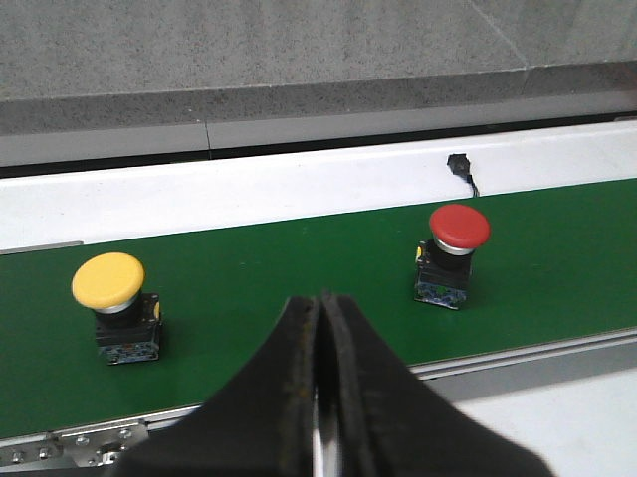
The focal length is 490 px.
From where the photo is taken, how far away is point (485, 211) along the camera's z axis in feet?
1.407

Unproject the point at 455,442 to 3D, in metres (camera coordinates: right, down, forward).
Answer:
(0.017, 0.028, 0.062)

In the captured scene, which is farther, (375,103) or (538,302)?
(375,103)

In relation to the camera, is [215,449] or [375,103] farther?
[375,103]

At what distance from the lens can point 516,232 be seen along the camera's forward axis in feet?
1.355

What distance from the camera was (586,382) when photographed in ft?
1.301

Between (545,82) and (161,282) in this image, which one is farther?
(545,82)

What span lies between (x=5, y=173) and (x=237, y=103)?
0.893 feet

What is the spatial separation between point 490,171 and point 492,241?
0.197m

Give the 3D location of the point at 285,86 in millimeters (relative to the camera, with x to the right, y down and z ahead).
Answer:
(-36, -138, 520)

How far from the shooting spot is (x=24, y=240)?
47.9cm

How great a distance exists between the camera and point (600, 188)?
0.454 meters

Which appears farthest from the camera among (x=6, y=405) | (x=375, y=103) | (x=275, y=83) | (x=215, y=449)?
(x=375, y=103)

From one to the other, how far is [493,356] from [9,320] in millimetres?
334

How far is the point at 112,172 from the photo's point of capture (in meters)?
0.556

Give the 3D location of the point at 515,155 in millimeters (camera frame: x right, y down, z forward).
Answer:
(239, -75, 600)

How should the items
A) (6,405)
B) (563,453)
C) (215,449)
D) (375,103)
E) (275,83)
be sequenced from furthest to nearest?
(375,103) → (275,83) → (563,453) → (6,405) → (215,449)

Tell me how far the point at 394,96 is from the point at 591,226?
0.245 m

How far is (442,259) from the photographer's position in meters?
0.338

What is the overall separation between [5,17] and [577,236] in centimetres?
68.2

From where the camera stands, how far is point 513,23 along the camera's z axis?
0.646 meters

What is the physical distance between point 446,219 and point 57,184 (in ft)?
1.402

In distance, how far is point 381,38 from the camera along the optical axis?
0.602 meters
